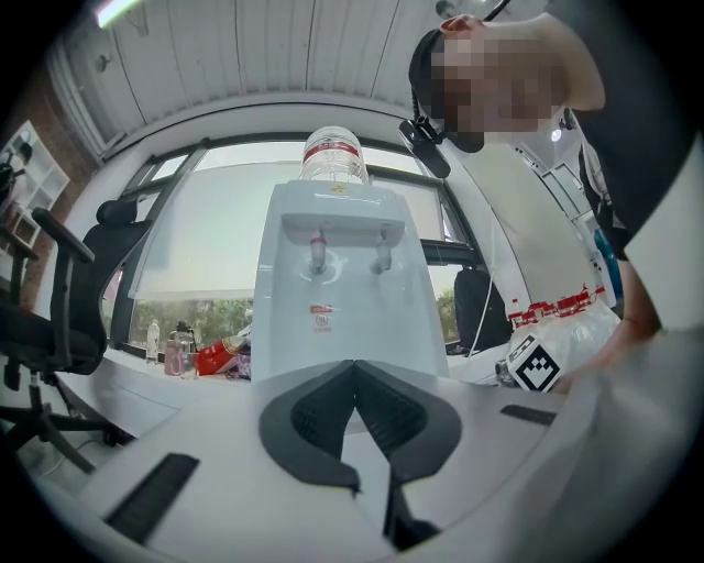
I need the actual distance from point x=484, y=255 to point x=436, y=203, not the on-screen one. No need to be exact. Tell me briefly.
~685 millimeters
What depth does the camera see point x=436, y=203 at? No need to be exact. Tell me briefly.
The depth is 1436 millimeters.
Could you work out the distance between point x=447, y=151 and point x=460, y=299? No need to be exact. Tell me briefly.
roughly 1546 millimeters
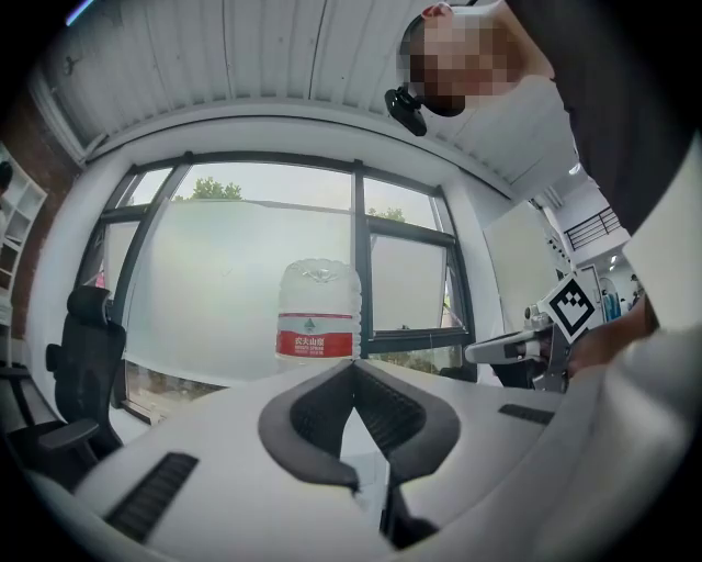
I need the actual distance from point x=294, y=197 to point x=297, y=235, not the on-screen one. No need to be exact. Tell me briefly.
~359 millimeters
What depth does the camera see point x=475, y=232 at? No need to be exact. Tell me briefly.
The depth is 1138 millimeters.
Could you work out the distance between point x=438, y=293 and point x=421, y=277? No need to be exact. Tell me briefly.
roughly 222 millimeters
